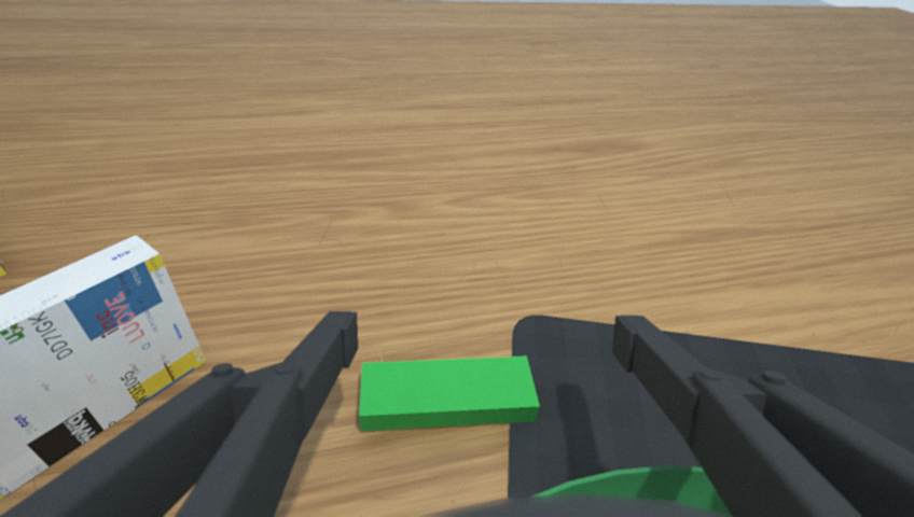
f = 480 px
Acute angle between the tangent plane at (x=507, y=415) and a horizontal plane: 90°
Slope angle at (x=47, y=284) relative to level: 0°
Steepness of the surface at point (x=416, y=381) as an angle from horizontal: 0°
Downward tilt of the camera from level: 41°
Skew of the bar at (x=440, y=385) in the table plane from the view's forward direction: 81°
